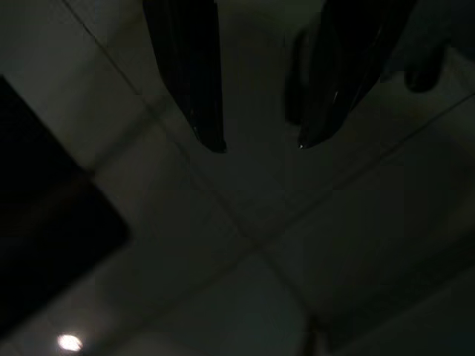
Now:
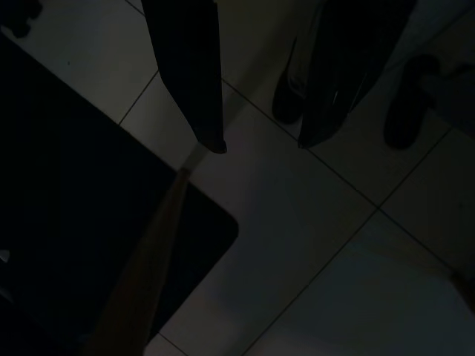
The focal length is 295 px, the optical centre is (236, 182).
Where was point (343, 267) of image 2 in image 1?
[221, 289]
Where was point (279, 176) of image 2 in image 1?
[176, 199]
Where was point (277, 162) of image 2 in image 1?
[177, 185]
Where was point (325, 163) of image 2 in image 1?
[219, 196]
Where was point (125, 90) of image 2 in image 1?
[44, 89]
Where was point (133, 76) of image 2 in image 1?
[54, 78]
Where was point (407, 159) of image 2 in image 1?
[292, 207]
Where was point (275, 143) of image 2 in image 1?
[177, 168]
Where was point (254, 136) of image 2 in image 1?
[159, 158]
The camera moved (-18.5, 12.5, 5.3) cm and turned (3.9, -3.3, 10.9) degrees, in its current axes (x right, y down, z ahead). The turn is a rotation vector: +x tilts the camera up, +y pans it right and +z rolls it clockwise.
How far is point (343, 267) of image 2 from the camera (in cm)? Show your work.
Match in image 1: (221, 289)
Lens distortion: small
Corrected for the turn = (221, 289) rotated by (-3.9, 3.3, -10.9) degrees = (261, 312)
Parallax in x = 261 - 343 = -82 px
Pixels from centre = 261 - 236 = 25 px
Depth = (focal length * move right - pixels from centre * move ahead) / parallax = (295 * (-18.5) - 25 * 5.3) / (-82) = (-5457.5 - 132.5) / (-82) = -5590 / (-82) = 68.2 cm
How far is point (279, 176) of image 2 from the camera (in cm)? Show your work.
Match in image 1: (176, 199)
Lens distortion: small
Corrected for the turn = (176, 199) rotated by (-3.9, 3.3, -10.9) degrees = (199, 228)
Parallax in x = 199 - 279 = -80 px
Pixels from centre = 199 - 236 = -37 px
Depth = (focal length * move right - pixels from centre * move ahead) / parallax = (295 * (-18.5) - (-37) * 5.3) / (-80) = (-5457.5 - (-196.1)) / (-80) = -5261.4 / (-80) = 65.8 cm
